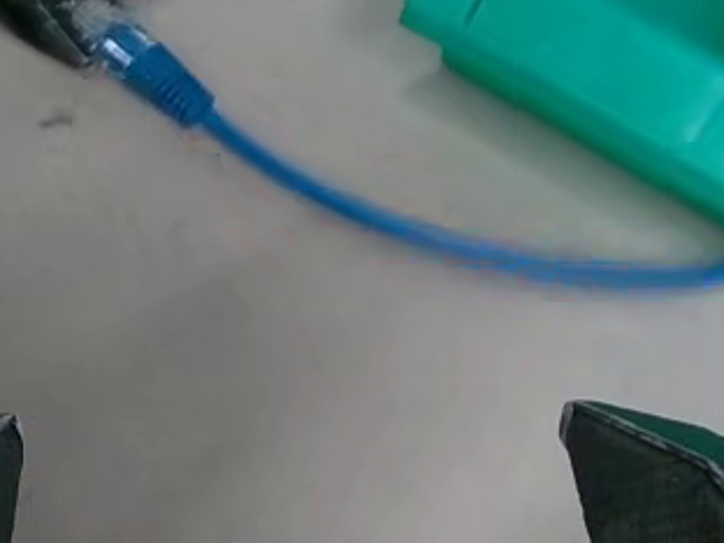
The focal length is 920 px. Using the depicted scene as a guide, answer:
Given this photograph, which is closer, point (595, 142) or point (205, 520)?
point (205, 520)

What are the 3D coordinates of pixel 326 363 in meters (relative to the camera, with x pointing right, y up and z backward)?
(-0.008, -0.019, -0.193)

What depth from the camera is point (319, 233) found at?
0.213 metres

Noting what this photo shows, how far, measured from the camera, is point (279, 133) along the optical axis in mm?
227

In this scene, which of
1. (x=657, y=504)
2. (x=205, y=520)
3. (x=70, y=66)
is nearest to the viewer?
(x=657, y=504)

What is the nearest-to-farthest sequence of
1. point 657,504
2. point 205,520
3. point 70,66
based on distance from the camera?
point 657,504, point 205,520, point 70,66

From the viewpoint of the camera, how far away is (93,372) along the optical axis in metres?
0.175

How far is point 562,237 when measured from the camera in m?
0.233

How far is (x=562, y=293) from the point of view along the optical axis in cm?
22.3

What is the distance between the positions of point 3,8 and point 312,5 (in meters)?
0.083

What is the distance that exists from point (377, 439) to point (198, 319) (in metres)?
0.044

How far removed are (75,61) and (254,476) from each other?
0.112 meters

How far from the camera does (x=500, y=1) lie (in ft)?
0.748

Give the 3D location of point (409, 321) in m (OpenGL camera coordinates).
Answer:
(0.010, -0.011, -0.206)

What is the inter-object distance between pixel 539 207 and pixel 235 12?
0.308ft

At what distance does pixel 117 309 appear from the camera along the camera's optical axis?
7.29 inches

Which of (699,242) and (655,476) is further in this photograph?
(699,242)

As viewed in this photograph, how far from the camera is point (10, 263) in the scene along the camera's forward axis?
0.184 m

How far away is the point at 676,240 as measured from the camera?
0.243 meters

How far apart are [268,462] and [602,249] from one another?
0.104 m

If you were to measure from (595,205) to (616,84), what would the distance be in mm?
29

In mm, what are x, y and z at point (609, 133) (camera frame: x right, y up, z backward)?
(59, 33, -238)

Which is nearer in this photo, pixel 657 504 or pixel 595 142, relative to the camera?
pixel 657 504
